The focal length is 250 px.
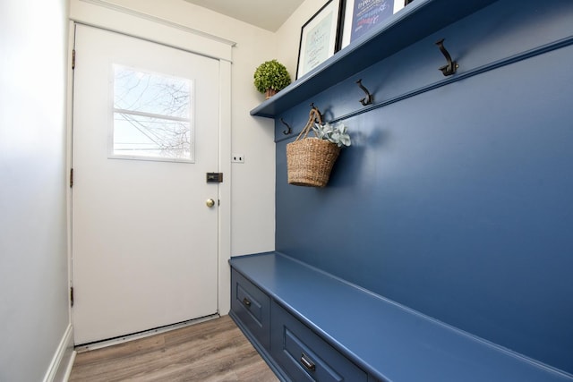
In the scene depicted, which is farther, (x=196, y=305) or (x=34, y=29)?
(x=196, y=305)

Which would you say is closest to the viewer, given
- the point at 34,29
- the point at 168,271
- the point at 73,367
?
the point at 34,29

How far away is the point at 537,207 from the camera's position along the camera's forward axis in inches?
33.3

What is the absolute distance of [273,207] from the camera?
2404 millimetres

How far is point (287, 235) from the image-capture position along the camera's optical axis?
7.26 feet

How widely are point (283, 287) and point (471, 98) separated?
133 centimetres

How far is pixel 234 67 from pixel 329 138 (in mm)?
1308

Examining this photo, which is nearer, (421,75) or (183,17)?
(421,75)

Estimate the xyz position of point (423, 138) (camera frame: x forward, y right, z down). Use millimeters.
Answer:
(1175, 639, -245)

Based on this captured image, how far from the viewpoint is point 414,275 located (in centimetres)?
120

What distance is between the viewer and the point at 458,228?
104 cm

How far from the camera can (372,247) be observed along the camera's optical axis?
1405 mm

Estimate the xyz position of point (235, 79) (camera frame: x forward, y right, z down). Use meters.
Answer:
(2.24, -0.45, -0.99)

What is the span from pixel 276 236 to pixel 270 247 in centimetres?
11

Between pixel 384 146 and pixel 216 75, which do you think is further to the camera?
pixel 216 75

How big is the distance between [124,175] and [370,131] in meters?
1.68

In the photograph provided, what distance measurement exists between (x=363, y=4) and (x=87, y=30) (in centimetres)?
180

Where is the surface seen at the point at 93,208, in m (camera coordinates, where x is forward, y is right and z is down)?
(1.71, -1.30, 0.12)

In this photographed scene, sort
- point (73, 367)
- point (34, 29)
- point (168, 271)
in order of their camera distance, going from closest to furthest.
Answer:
point (34, 29) → point (73, 367) → point (168, 271)

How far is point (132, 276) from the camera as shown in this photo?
5.97 ft

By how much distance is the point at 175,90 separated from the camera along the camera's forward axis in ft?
6.48

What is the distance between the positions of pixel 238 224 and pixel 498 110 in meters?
1.87

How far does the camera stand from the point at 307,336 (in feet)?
3.92
